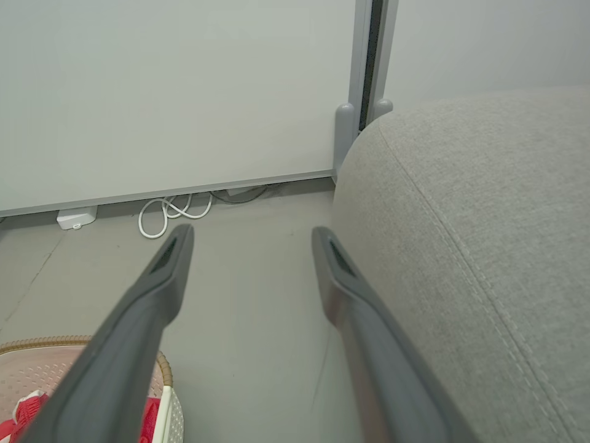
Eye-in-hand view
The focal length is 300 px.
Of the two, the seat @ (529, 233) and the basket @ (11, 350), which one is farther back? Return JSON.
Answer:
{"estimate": "basket"}
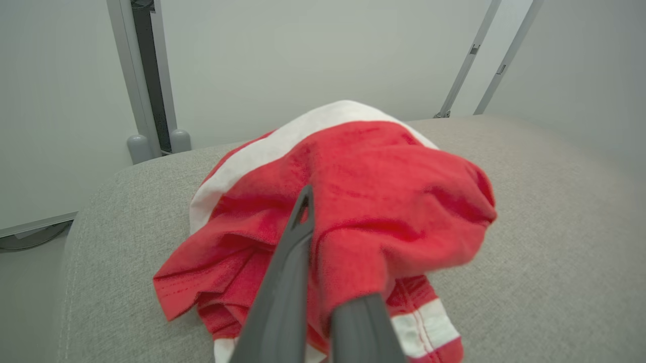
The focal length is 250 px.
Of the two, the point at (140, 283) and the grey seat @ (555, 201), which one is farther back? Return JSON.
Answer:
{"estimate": "grey seat @ (555, 201)"}
